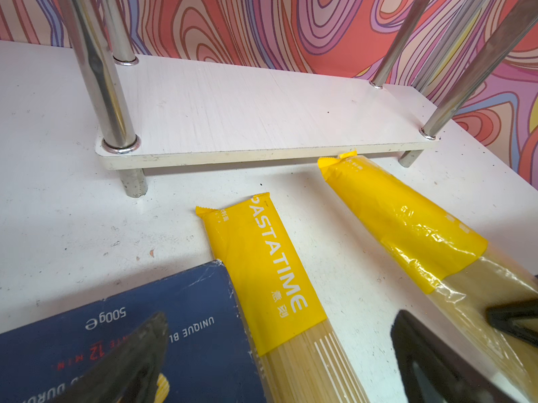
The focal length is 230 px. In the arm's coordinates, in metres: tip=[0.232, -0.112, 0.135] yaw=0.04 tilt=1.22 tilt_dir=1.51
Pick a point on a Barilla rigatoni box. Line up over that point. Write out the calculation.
Barilla rigatoni box: pixel (181, 314)
Where the gripper would land: (252, 355)
Offset right in the image: about -0.044 m
Offset up in the image: about 0.018 m
Image right, in the arm's axes = (cos(yaw), sin(yaw)) = (cos(0.04), sin(0.04)) = (0.999, 0.040)
Image up, in the arm's axes = (-sin(yaw), cos(yaw)) = (-0.040, 0.999)
Move = offset right * image right + offset up * image up = -0.044 * (0.999, 0.040) + 0.018 * (-0.040, 0.999) = (-0.045, 0.016) m
Target = tip + move = (0.232, -0.112) + (-0.045, 0.016) = (0.187, -0.096) m
Distance to move = sqrt((-0.045)^2 + 0.016^2) = 0.048 m
Lined up already (within 0.02 m)? 0.048 >= 0.02, so no
